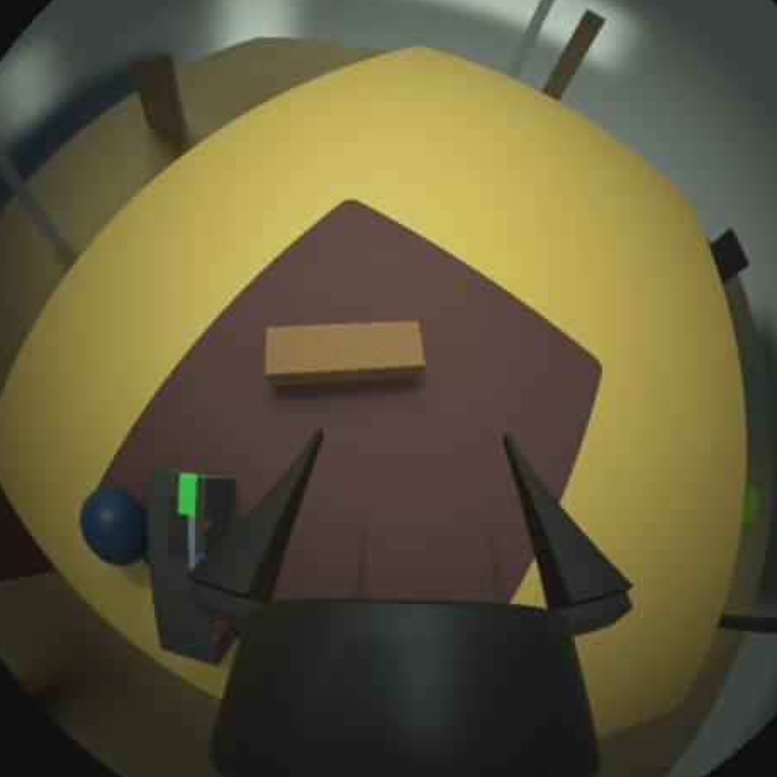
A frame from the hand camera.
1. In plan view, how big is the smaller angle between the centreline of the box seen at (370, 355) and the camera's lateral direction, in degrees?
7
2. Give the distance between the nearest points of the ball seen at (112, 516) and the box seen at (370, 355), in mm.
134
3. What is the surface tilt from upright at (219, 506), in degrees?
0
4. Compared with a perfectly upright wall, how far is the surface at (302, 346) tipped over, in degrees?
90
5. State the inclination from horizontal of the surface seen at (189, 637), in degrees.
0
